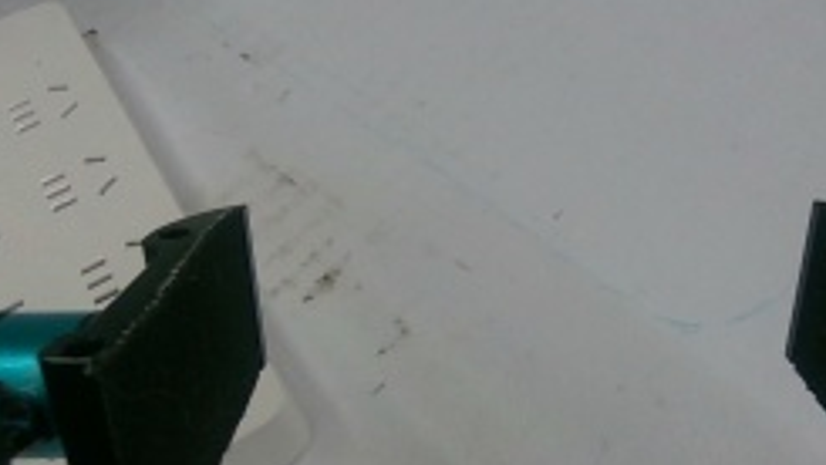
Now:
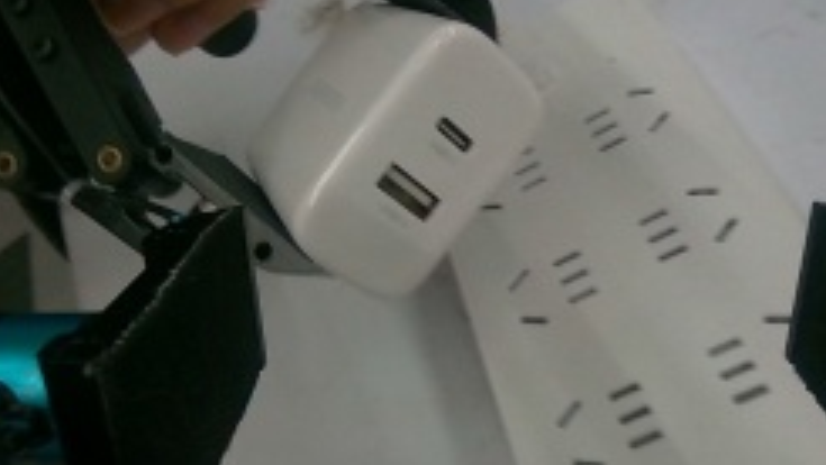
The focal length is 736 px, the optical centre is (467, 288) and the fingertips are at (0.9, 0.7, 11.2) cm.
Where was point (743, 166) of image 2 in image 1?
[127, 141]
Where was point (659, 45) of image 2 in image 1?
[78, 52]
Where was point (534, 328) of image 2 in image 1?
out of view
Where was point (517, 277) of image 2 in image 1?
out of view
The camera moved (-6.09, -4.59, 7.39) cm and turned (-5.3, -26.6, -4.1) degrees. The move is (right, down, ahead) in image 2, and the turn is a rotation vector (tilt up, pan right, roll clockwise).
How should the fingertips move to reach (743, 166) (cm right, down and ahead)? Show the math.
Match in image 1: (127, 141)
Lens distortion: small
Corrected for the turn = (127, 141) rotated by (5.3, 26.6, 4.1) degrees = (500, 74)
Disparity in x = 500 - 743 = -243 px
Pixels from centre = 500 - 467 = 33 px
Depth = (focal length * move right - pixels from centre * move ahead) / disparity = (736 * (-6.09) - 33 * 7.39) / (-243) = (-4482.24 - 243.87) / (-243) = -4726.11 / (-243) = 19.4 cm
Right of the camera = (x - centre x) * depth / focal length = (743 - 467) * 19.4 / 736 = 7.3 cm
Down from the camera = (y - centre y) * depth / focal length = (166 - 288) * 19.4 / 736 = -3.2 cm
From the fingertips = (right, down, depth) - fingertips = (7.3, -3.2, 19.4) - (0.9, 0.7, 11.2) = (6.4, -3.9, 8.2) cm
Between the fingers? no
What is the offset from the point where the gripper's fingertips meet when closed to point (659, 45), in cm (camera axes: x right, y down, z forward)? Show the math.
Match in image 1: (78, 52)
Lens distortion: small
Corrected for the turn = (78, 52) rotated by (5.3, 26.6, 4.1) degrees = (463, -8)
Disparity in x = 463 - 659 = -196 px
Pixels from centre = 463 - 467 = -4 px
Depth = (focal length * move right - pixels from centre * move ahead) / disparity = (736 * (-6.09) - (-4) * 7.39) / (-196) = (-4482.24 - (-29.56)) / (-196) = -4452.68 / (-196) = 22.7 cm
Right of the camera = (x - centre x) * depth / focal length = (659 - 467) * 22.7 / 736 = 5.9 cm
Down from the camera = (y - centre y) * depth / focal length = (45 - 288) * 22.7 / 736 = -7.5 cm
From the fingertips = (right, down, depth) - fingertips = (5.9, -7.5, 22.7) - (0.9, 0.7, 11.2) = (5.0, -8.2, 11.5) cm
Between the fingers? no
